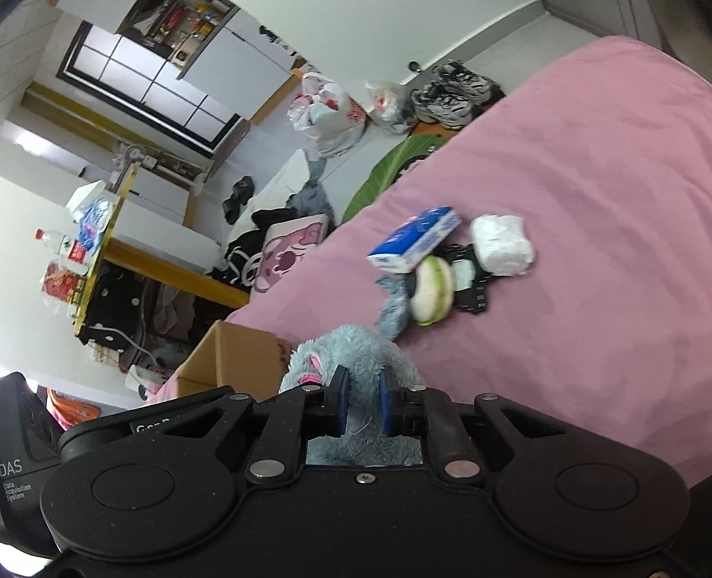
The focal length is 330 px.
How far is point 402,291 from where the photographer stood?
0.862 ft

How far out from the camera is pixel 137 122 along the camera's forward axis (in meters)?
2.096

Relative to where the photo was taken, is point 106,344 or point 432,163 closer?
point 432,163

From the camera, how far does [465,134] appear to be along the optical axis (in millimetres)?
301

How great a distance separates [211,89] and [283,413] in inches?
96.30

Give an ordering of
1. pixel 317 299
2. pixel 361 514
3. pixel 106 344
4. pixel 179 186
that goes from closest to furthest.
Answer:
pixel 361 514 < pixel 317 299 < pixel 106 344 < pixel 179 186

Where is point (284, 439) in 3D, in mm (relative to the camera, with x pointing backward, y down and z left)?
(-67, 32, 18)

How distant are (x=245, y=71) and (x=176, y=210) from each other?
1.223 meters

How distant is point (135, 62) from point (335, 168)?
2257mm

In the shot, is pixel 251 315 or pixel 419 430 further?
pixel 251 315

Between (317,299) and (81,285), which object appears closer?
(317,299)

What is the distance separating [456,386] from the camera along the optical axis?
0.776 feet

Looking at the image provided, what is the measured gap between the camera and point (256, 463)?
5.8 cm

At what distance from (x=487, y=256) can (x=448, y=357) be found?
0.276 ft

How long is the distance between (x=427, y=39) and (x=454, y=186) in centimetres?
102.7

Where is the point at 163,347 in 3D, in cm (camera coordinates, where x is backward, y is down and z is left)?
(-121.8, 22.7, 86.6)

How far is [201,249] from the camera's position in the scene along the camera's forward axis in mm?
1622

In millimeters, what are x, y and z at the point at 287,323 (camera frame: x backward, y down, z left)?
(-395, 35, 95)

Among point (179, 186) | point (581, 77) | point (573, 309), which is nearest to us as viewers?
point (573, 309)

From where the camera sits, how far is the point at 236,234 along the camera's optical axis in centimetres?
160.8

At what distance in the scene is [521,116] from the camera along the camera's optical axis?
25.7cm

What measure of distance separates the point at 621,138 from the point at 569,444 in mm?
256

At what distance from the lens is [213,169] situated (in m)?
2.500
